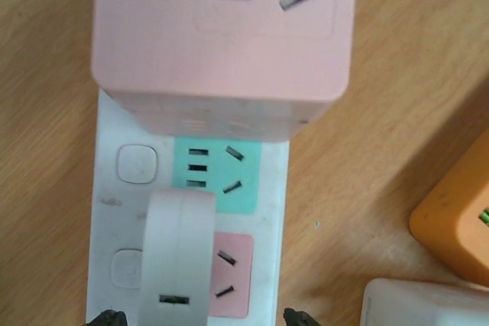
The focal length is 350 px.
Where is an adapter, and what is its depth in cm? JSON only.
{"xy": [201, 67], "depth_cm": 7.7}
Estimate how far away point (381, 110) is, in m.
0.162
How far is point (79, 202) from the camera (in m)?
0.170
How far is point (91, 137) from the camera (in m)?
0.168
